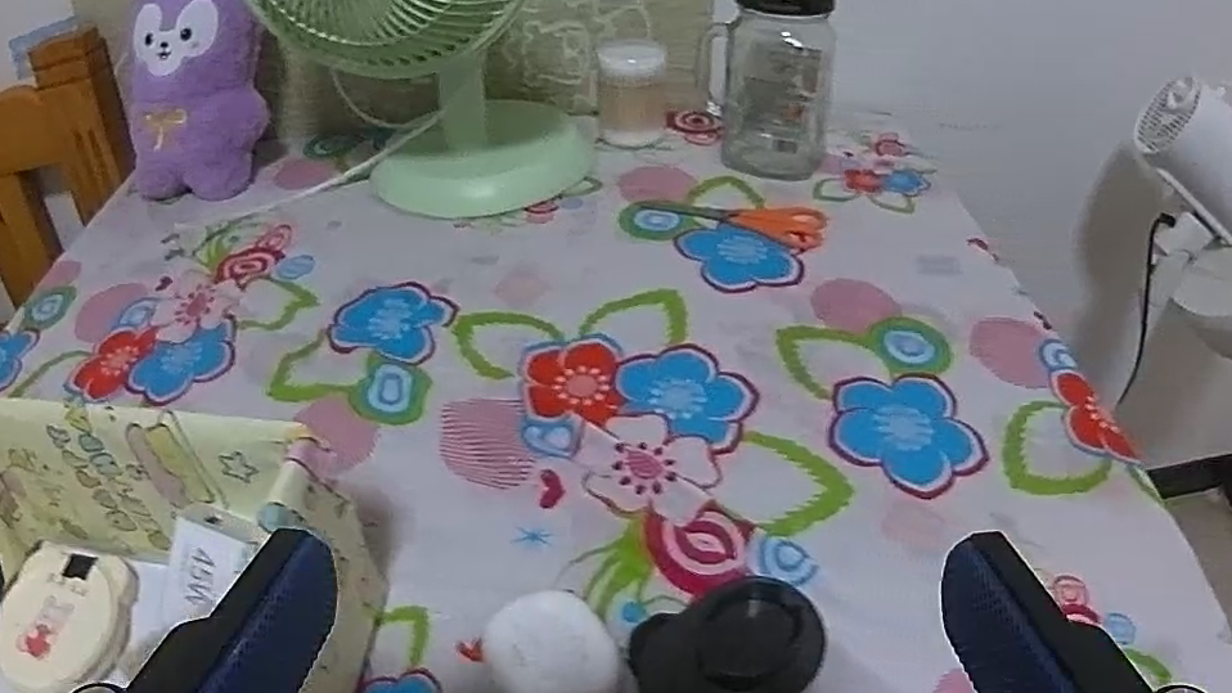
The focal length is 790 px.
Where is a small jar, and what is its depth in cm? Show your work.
Location: (634, 93)
Edge pixels: (630, 42), (633, 146)
Span in the image = sqrt((633 - 630)^2 + (146 - 42)^2) = 104 px
Real span ≈ 8.4 cm
Depth = focal length * real span / span in the image = 790 * 8.4 / 104 = 63.8 cm
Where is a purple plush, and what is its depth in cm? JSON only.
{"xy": [194, 71], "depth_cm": 53.0}
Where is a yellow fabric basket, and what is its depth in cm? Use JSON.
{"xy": [66, 457], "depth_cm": 25.2}
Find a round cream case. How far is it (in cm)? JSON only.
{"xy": [59, 624], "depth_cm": 25.3}
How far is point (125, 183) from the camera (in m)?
0.619
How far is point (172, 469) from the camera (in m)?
0.252
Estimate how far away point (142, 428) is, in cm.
24.4
